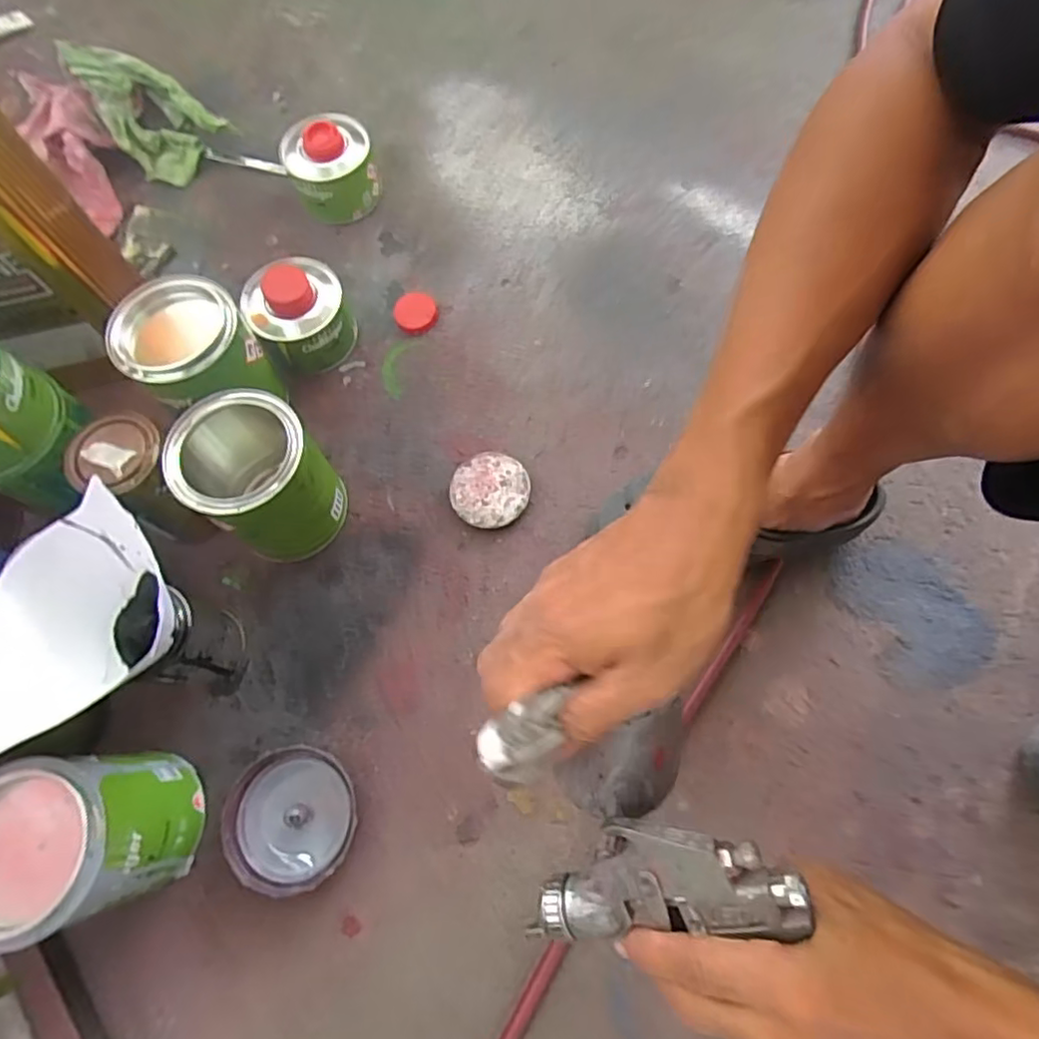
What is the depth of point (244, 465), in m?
0.489
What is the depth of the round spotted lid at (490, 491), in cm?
59.3
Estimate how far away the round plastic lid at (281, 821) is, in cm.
49.7
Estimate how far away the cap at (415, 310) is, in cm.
67.1
